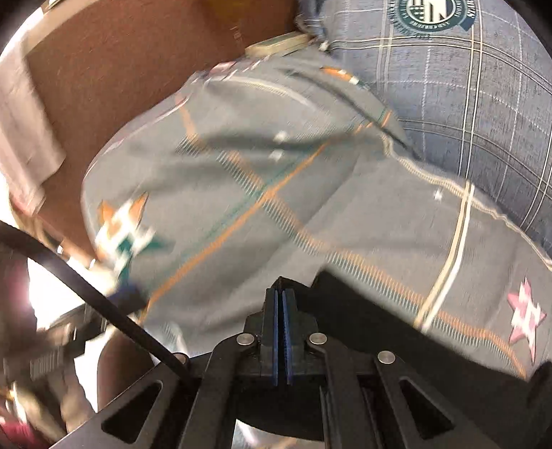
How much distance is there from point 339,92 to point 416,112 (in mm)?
128

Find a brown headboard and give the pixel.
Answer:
(135,61)

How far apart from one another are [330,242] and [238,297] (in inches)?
4.72

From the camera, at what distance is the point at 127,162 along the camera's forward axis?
0.230m

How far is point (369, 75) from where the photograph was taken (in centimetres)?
29.4

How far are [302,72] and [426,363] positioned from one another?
0.412 metres

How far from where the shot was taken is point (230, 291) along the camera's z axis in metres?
0.225

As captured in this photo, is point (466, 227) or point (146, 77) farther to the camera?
point (146, 77)

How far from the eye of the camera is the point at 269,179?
0.240 meters

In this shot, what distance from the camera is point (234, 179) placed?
229mm

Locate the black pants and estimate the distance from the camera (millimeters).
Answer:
(368, 302), 193 millimeters

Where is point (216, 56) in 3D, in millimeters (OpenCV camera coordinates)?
(-111, -321, 320)

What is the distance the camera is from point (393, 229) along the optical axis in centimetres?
23.8

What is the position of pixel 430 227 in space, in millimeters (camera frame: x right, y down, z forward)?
(192, 1, 227)

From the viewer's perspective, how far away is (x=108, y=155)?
24.7cm

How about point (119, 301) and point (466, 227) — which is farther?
point (466, 227)

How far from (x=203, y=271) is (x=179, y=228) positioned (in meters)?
0.051

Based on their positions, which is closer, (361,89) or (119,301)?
(119,301)

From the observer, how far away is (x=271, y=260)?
0.242 m
